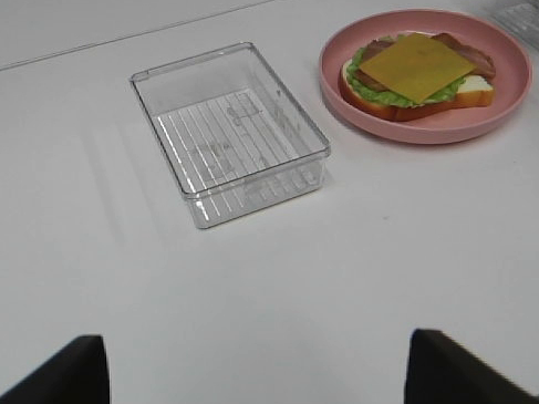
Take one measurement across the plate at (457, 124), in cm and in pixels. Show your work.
Real span ≈ 20.4 cm
Edge pixels: (320, 76), (531, 76)
Span in pixels = 531 - 320 = 211 px
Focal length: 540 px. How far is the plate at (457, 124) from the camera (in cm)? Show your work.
Distance from the camera = focal length × real span / span in pixels = 540 × 20.4 / 211 = 52.2 cm
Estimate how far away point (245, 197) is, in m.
0.466
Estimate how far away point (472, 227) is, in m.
0.457
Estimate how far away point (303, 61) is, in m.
0.629
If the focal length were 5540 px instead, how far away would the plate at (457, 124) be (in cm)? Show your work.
Distance from the camera = focal length × real span / span in pixels = 5540 × 20.4 / 211 = 535.6 cm
